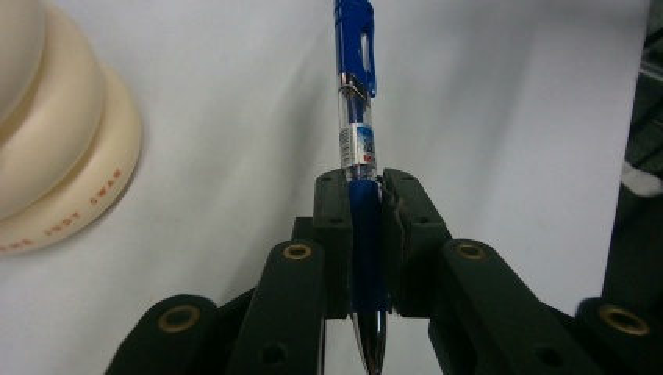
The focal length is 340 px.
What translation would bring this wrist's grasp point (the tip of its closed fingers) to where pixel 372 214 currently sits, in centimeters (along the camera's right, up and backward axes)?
(0.1, 0.0, 2.3)

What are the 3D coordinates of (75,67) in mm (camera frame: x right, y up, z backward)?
(-93, 44, -123)

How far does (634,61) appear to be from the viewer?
0.208 m

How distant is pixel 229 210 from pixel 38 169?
0.073 meters

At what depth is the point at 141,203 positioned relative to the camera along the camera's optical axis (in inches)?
6.48

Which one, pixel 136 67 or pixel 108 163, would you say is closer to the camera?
pixel 108 163

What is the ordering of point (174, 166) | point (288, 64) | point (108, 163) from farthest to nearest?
point (288, 64), point (174, 166), point (108, 163)

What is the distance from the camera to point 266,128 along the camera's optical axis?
0.593 feet

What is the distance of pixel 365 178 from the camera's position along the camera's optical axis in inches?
3.63

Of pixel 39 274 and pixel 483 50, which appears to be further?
pixel 483 50

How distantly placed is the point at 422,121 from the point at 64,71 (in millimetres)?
160

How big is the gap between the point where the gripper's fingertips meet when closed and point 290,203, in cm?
6.2

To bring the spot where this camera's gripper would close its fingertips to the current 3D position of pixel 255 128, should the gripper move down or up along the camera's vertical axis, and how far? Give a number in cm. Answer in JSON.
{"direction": "up", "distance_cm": 3.9}

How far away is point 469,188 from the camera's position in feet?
0.575

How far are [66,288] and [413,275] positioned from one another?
158mm

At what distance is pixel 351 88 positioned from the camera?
104 mm

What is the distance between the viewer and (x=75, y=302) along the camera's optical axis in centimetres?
14.9

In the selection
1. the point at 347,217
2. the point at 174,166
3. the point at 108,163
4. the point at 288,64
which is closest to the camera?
the point at 347,217

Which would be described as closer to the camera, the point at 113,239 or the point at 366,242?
the point at 366,242

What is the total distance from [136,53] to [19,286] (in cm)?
13.1

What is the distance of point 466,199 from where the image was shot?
0.569 ft

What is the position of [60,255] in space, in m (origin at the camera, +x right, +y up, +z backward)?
(-0.125, -0.031, -0.155)

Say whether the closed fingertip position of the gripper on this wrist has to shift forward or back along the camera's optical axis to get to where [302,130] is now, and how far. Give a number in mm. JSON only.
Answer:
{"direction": "forward", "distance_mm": 68}

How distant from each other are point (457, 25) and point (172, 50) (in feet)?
0.564

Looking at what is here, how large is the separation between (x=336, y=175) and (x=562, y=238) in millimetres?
138

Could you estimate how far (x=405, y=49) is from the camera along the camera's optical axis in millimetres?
202

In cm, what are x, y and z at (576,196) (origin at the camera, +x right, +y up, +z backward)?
(12.9, -0.4, -17.7)
